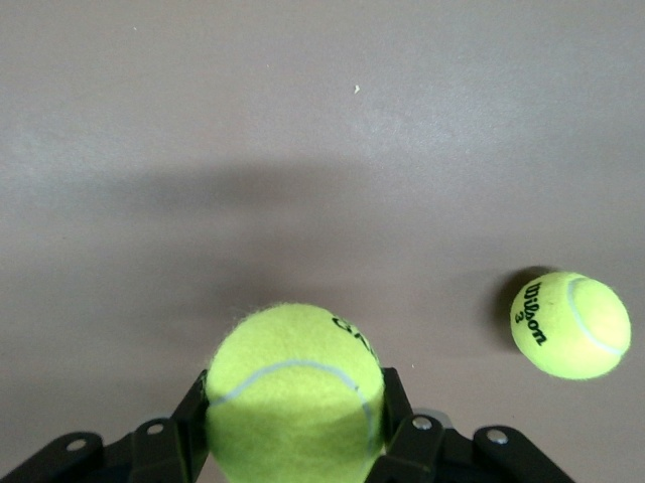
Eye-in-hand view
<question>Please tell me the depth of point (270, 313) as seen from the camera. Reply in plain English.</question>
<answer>From the viewpoint of this photo, point (270, 313) is 13.5 cm away.</answer>
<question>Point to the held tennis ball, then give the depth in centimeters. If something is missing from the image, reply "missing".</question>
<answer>(294, 393), 11.3 cm</answer>
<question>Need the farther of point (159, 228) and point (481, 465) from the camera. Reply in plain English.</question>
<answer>Of point (159, 228) and point (481, 465), the more remote from the camera is point (159, 228).</answer>
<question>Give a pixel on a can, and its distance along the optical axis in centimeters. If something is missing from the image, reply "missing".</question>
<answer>missing</answer>
